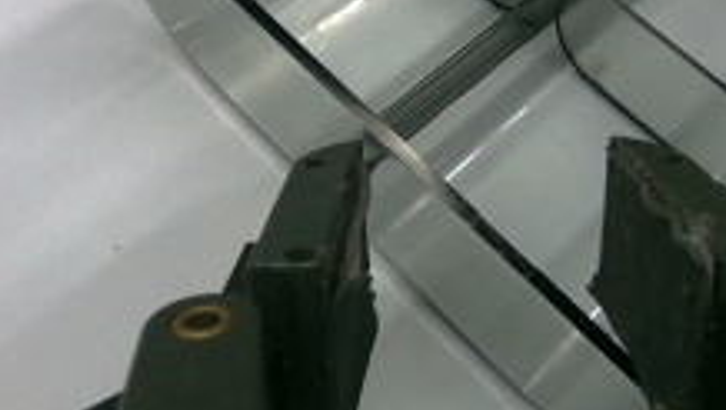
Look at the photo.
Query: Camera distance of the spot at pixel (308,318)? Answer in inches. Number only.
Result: 2.5
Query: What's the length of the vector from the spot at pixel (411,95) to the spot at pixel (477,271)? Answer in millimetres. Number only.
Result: 36
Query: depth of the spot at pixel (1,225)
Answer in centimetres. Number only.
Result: 14.0
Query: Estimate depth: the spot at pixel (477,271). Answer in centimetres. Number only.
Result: 10.2
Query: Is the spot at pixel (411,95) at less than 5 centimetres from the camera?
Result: No.
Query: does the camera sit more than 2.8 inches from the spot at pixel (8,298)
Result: Yes.
